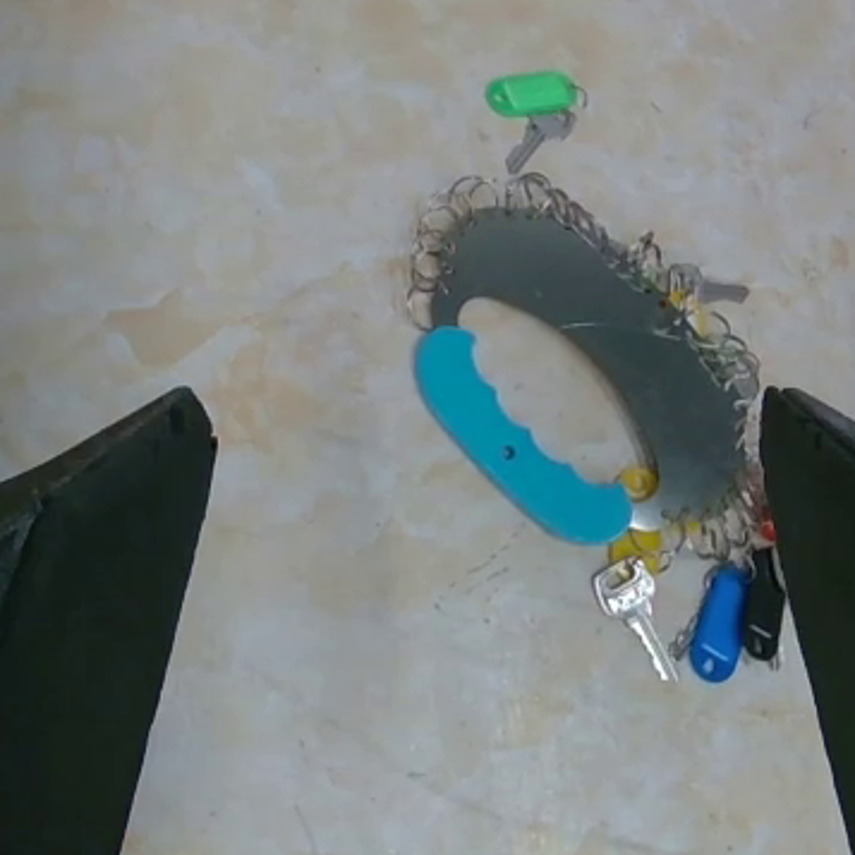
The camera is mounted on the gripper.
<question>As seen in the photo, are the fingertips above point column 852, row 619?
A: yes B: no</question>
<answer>A</answer>
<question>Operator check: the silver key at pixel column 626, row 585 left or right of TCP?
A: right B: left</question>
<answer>A</answer>
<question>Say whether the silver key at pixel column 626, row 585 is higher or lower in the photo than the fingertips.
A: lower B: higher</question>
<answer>A</answer>
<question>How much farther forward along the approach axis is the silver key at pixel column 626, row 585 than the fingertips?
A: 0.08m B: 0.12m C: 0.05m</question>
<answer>A</answer>
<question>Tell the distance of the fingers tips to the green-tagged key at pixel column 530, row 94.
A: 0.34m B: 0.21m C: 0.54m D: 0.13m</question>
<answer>A</answer>
